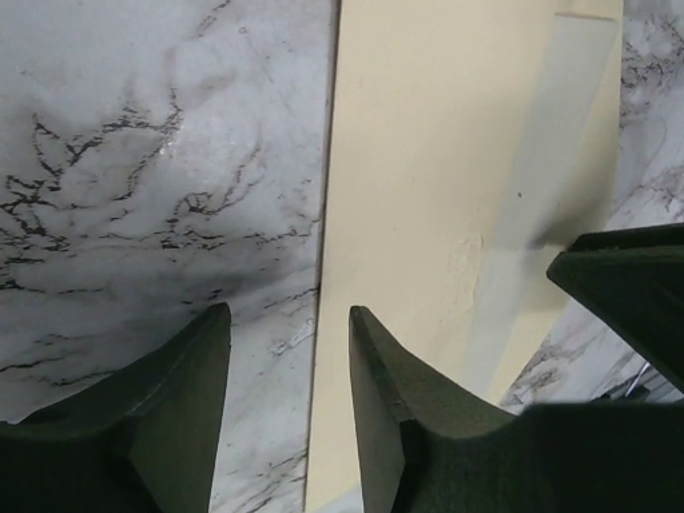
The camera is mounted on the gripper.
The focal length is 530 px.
the spot at x=484, y=135 observed depth ... 0.19 metres
the spot at x=484, y=313 z-depth ... 0.25 metres
distance from camera to the spot at x=44, y=249 ... 0.11 metres
closer one (the spot at x=434, y=377, the spot at x=205, y=159) ... the spot at x=434, y=377
lens-to-spot at x=189, y=23 distance ... 0.11 metres
